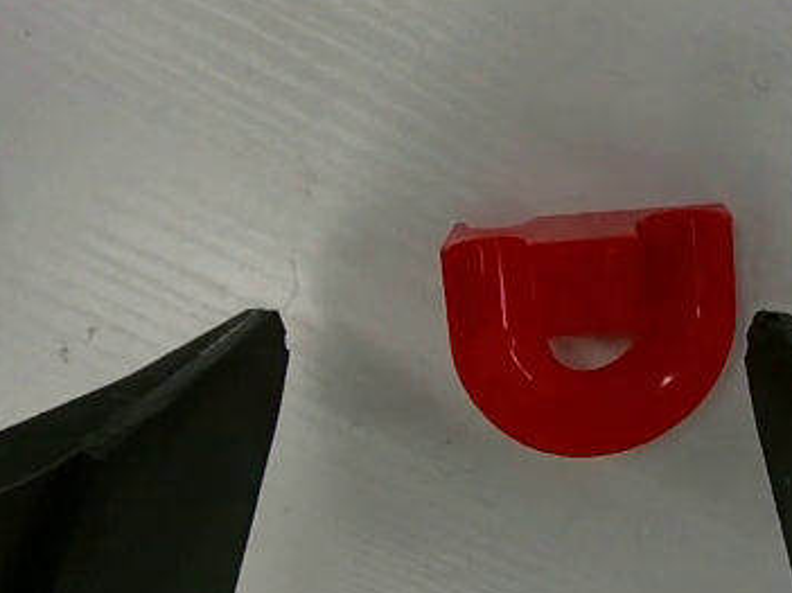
If only the left half of the picture were kept, would the red half-round lego located at (646, 276) be cropped out? Format: JSON

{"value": "yes"}

If the camera rolled a half turn around its lens axis, which side of the image would the red half-round lego located at (646, 276) be on, right or left? Format: JSON

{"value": "left"}

